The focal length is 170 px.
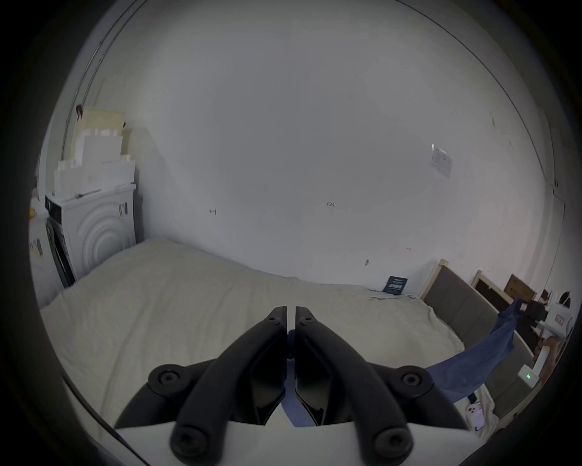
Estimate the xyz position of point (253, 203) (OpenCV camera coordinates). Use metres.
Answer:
(-0.210, -0.168, 0.919)

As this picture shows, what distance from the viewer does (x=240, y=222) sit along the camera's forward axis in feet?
3.13

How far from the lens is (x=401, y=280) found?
3.445ft

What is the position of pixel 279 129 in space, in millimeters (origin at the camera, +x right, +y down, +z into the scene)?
(-64, -542, 792)

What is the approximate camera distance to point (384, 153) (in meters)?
0.80

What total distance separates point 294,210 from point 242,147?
1.450 feet

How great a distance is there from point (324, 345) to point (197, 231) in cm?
110.1

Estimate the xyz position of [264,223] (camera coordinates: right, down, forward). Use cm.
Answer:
(-15.1, -5.7, 95.1)

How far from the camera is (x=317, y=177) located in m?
0.87

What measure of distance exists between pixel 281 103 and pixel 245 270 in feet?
3.11

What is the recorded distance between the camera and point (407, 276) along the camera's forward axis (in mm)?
1039

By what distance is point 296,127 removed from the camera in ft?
2.58

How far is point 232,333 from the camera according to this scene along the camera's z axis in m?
0.53

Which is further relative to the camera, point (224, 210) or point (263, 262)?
point (263, 262)

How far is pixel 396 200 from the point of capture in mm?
883

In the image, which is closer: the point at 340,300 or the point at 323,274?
the point at 340,300

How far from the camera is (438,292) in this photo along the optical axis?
2.814 ft

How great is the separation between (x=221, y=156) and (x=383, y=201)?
0.95 metres

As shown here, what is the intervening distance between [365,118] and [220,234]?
41.88 inches

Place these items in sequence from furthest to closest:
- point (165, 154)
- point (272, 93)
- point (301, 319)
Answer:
point (165, 154) > point (272, 93) > point (301, 319)

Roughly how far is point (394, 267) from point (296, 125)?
1.07 meters

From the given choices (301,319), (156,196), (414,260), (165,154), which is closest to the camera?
(301,319)

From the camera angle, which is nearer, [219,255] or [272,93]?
[272,93]
